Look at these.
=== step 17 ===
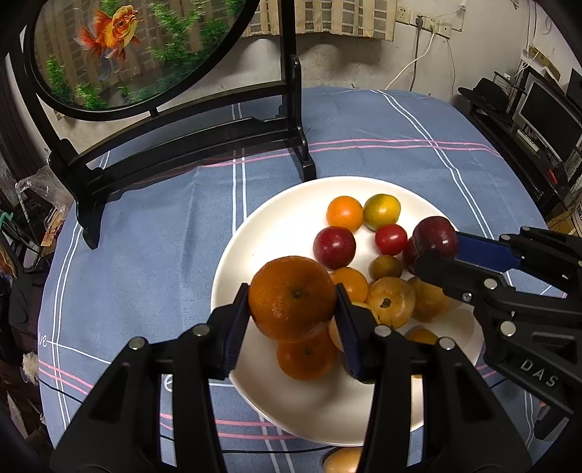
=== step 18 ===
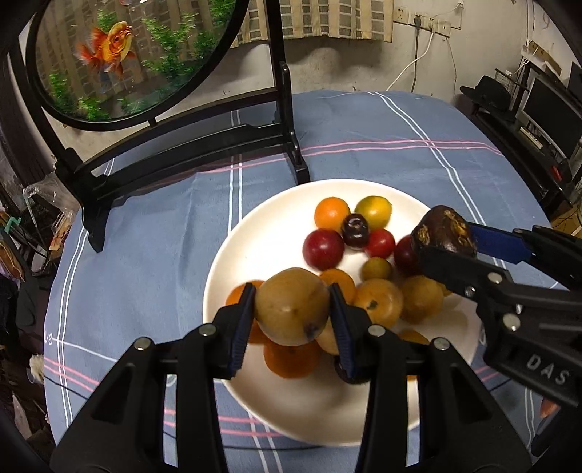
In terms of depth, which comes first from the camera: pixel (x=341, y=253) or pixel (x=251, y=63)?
pixel (x=341, y=253)
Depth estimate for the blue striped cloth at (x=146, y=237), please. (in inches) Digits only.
9.9
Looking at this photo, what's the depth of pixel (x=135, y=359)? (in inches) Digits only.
2.2
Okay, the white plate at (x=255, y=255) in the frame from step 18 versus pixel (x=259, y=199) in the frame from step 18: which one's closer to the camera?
white plate at (x=255, y=255) in the frame from step 18
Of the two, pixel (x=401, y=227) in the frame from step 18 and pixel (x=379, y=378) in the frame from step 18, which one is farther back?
pixel (x=401, y=227) in the frame from step 18
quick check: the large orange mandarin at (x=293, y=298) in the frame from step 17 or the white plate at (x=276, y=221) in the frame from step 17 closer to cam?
large orange mandarin
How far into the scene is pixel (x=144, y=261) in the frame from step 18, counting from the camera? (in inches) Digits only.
9.2
